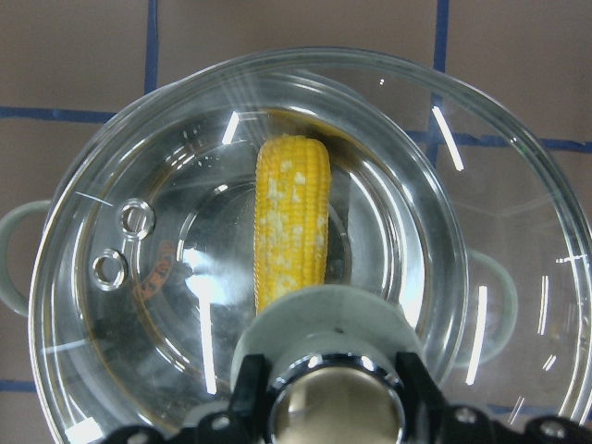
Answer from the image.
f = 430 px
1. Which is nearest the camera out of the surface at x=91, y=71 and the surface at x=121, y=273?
The surface at x=121, y=273
